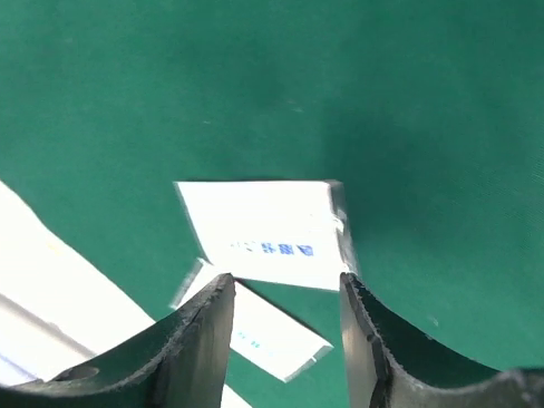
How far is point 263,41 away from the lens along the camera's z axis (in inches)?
5.26

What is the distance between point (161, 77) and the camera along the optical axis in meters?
0.158

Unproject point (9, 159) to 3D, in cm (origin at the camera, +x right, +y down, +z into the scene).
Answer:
(-12.9, -2.2, 22.5)

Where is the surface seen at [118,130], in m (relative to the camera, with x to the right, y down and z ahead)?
(-0.061, -0.029, 0.181)

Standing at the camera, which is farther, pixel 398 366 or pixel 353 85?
pixel 353 85

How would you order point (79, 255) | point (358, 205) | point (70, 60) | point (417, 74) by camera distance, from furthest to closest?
point (79, 255)
point (70, 60)
point (358, 205)
point (417, 74)

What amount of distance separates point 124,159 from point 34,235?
109 millimetres

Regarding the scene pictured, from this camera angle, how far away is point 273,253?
0.180 m

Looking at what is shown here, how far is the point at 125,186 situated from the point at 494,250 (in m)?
0.153

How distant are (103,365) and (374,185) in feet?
0.317

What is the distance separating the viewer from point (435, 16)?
0.109 metres

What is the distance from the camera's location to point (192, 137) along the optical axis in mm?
166

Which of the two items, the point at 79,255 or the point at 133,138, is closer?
the point at 133,138

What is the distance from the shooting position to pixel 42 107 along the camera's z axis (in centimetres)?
19.3

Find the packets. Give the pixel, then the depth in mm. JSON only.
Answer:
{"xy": [265, 230], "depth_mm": 174}

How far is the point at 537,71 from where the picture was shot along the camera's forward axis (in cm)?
10.4

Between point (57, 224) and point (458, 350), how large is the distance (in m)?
0.206

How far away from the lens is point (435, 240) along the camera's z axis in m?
0.143
